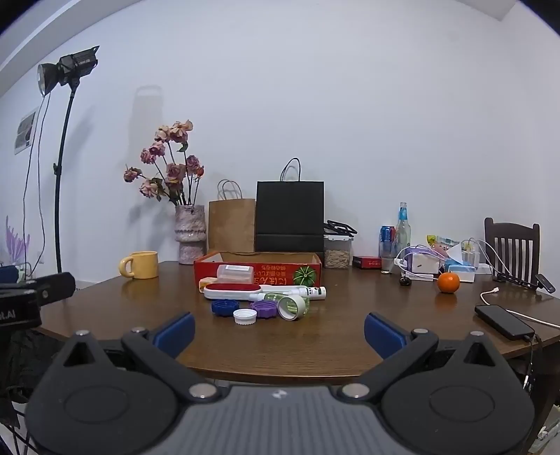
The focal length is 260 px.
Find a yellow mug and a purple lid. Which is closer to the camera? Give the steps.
Yellow mug: pixel (142, 261), depth ~ 72.8 cm
Purple lid: pixel (265, 308), depth ~ 46.3 cm
Comparison: 46.3 < 72.8
Answer: purple lid
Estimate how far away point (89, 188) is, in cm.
113.6
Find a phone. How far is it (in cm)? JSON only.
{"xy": [496, 316], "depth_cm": 36.4}
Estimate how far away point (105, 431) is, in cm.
3.4
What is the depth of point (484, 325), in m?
0.366
